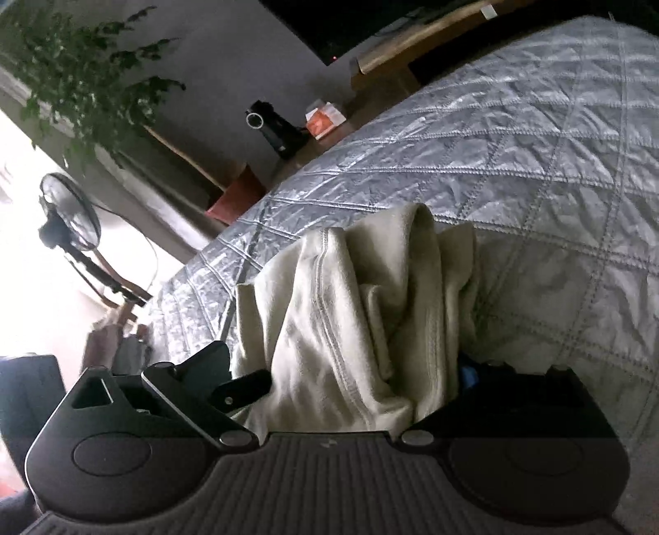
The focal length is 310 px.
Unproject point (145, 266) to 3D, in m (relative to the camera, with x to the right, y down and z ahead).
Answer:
(-0.846, -0.055, 1.213)

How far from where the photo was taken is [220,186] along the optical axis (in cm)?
104.6

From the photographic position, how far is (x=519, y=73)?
0.213 m

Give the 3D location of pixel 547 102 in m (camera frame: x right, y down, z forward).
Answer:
(0.179, -0.146, 0.172)

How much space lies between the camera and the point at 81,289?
1705 millimetres

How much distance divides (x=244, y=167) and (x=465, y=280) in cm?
105.2

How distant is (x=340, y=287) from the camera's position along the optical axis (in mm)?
126

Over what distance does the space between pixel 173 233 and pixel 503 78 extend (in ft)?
4.208

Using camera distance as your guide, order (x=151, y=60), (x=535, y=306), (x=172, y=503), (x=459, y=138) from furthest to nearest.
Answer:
1. (x=151, y=60)
2. (x=459, y=138)
3. (x=535, y=306)
4. (x=172, y=503)

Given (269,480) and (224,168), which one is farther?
(224,168)

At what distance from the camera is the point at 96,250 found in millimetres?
1107

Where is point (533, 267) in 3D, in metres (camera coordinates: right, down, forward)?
(0.107, -0.006, 0.135)

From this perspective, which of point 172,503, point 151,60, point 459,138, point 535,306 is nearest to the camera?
point 172,503

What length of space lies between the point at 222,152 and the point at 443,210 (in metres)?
1.145

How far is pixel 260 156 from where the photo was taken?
3.707 ft

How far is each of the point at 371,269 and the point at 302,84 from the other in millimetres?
1065

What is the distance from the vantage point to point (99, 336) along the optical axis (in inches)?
19.03

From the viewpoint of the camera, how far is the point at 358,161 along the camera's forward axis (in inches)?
13.22

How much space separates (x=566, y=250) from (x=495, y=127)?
0.137 meters

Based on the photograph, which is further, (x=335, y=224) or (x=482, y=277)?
(x=335, y=224)

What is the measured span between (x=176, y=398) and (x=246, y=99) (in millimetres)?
1171

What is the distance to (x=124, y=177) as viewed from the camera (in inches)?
39.40

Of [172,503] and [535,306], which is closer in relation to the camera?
[172,503]
